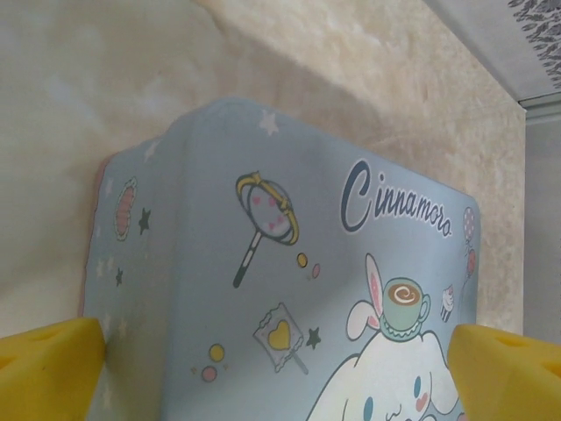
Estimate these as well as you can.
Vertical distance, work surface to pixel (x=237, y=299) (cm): 7.6
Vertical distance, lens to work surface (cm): 13.8
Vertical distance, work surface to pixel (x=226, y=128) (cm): 7.5
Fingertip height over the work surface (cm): 6.9
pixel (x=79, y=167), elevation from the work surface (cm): 0.0
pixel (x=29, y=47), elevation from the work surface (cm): 0.0
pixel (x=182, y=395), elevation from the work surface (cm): 7.6
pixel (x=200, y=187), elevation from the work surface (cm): 7.5
